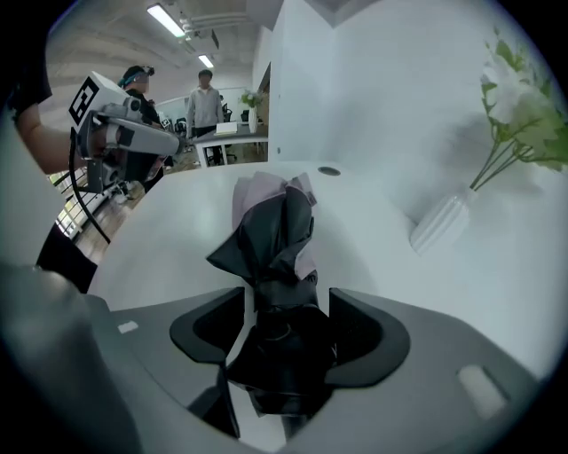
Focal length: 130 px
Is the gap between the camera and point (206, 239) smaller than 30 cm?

yes

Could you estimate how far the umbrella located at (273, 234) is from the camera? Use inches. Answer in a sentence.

The umbrella located at (273, 234) lies at roughly 4.4 in from the camera.

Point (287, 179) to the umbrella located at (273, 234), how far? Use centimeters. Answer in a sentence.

Between point (287, 179) and the umbrella located at (273, 234), the distance is 23.3 cm.

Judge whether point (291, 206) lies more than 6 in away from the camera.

no

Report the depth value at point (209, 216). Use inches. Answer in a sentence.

Measured from the camera, point (209, 216) is 8.0 in away.

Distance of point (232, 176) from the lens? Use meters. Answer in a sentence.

From the viewpoint of this photo, point (232, 176) is 0.314 m away.

